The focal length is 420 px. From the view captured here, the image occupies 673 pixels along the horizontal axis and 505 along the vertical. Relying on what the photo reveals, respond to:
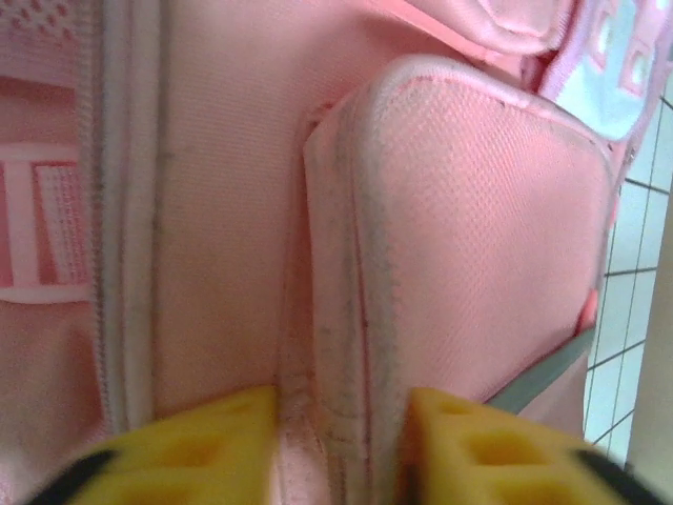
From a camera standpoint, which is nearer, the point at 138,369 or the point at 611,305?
the point at 138,369

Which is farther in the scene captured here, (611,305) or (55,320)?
(611,305)

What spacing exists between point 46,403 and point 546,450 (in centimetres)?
8.9

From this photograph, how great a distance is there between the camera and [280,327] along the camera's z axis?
3.64 inches

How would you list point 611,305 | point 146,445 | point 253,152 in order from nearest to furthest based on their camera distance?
point 146,445, point 253,152, point 611,305

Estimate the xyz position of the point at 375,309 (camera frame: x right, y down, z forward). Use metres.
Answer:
(0.008, 0.011, 0.082)

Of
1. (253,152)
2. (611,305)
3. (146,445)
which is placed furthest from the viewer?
(611,305)

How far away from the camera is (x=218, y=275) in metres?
0.085

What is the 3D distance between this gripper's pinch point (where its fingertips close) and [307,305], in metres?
0.024

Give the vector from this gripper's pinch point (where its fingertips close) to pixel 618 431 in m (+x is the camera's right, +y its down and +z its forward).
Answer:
(0.373, 0.199, 0.448)

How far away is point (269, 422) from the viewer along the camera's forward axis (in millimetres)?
76

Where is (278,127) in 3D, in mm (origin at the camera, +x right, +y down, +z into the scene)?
(-12, -28, 91)

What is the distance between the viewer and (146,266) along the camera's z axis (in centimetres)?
7.5

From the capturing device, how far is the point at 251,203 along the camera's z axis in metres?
0.088

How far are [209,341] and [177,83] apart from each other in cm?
5.0

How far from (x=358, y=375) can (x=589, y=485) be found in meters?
0.039

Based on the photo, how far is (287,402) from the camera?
0.083 meters

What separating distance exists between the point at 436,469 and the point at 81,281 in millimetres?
73

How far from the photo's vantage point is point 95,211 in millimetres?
71

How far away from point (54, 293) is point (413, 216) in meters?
0.076

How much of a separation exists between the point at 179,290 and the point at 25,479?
46mm

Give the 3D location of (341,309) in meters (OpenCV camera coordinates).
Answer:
(0.001, 0.011, 0.083)

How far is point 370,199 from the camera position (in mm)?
85

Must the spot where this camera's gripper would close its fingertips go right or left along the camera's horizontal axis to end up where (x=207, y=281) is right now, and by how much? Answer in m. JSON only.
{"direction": "left", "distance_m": 0.027}

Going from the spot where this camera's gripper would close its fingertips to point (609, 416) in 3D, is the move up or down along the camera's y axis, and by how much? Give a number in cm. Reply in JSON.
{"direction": "down", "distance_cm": 16.3}

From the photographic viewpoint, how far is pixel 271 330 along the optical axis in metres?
0.092
